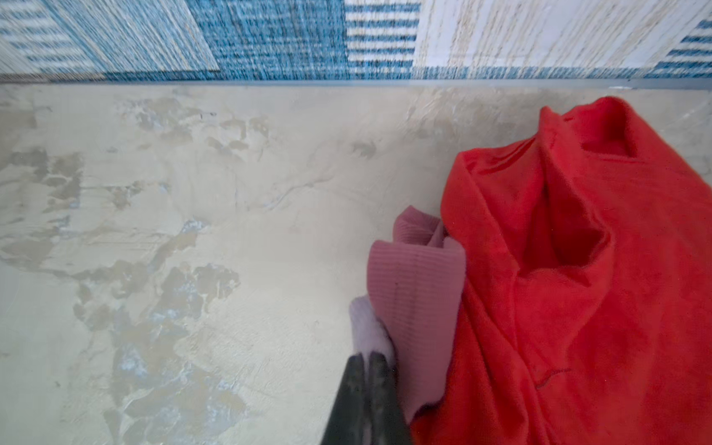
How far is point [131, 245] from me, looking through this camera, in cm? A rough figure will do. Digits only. 24
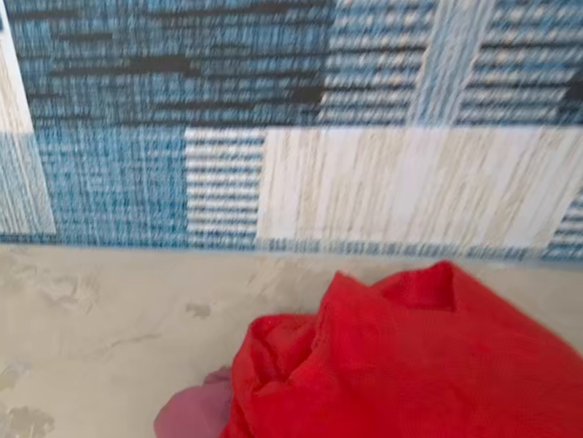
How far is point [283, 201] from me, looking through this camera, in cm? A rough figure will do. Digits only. 49
